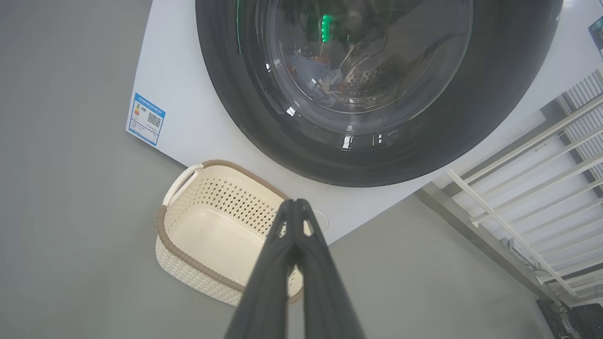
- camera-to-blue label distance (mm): 497
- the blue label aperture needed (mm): 76
